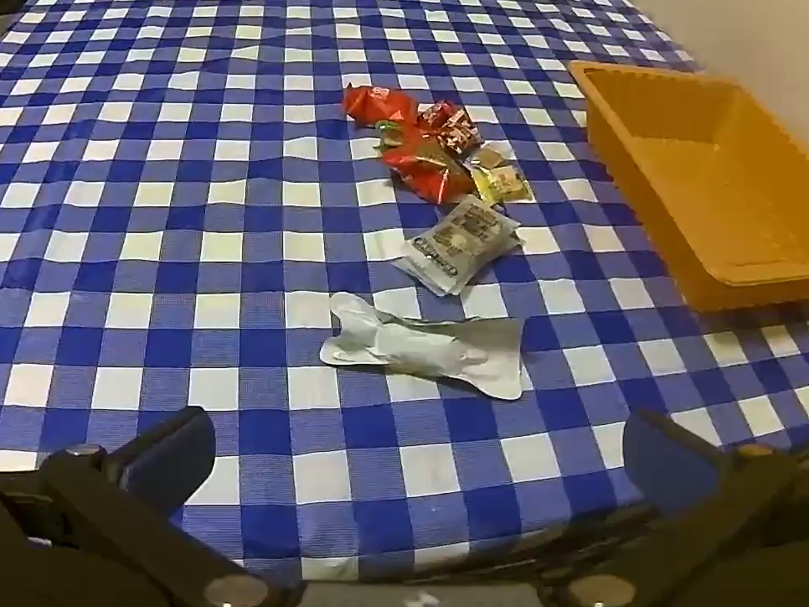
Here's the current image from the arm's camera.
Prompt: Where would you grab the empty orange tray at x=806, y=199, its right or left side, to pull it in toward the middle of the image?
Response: Left

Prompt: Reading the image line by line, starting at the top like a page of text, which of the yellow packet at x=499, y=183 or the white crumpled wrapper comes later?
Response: The white crumpled wrapper

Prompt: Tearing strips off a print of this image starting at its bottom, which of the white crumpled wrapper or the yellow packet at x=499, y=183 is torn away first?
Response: The white crumpled wrapper

